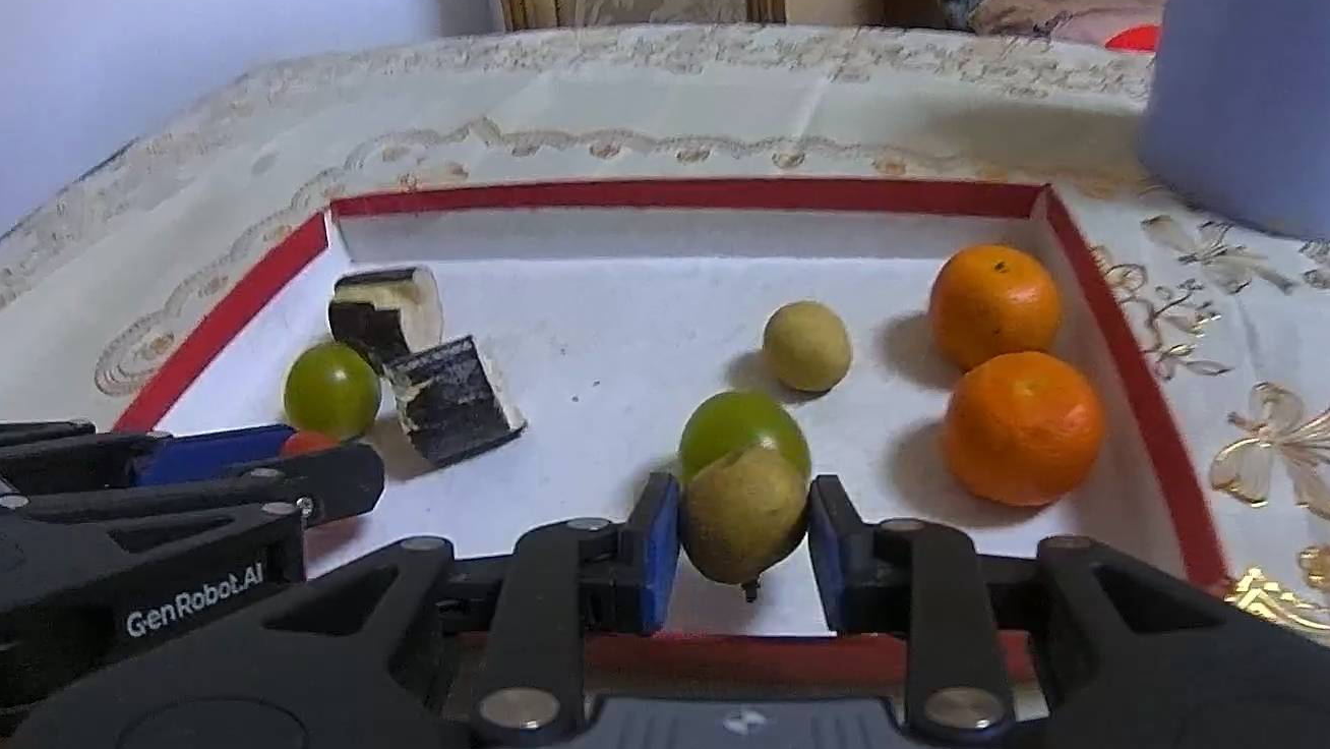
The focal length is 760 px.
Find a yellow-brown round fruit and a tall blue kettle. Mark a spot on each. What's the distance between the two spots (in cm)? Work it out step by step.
Yellow-brown round fruit: at (805, 338), depth ≈ 22.8 cm
Tall blue kettle: at (1285, 85), depth ≈ 28.2 cm
Offset in the image plane ≈ 26.5 cm
Depth offset = 28.2 - 22.8 = 5.4 cm
Straight-line distance = sqrt(offset in the image plane^2 + depth offset^2) = sqrt(26.5^2 + 5.4^2) = 27.0 cm
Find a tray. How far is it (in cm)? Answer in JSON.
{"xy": [619, 301], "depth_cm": 28.7}
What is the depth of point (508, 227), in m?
0.31
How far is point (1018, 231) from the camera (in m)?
0.29
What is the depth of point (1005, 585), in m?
0.09
